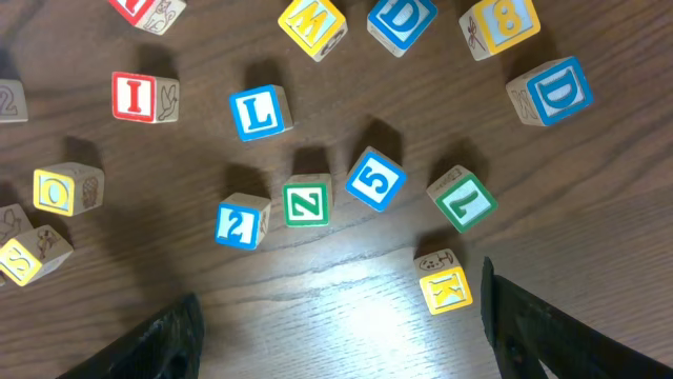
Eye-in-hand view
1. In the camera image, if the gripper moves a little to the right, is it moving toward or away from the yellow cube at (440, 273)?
toward
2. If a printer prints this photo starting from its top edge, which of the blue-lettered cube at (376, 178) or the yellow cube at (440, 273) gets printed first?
the blue-lettered cube
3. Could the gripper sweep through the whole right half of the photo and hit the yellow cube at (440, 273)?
yes
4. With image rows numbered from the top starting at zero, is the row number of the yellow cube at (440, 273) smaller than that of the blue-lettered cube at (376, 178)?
no
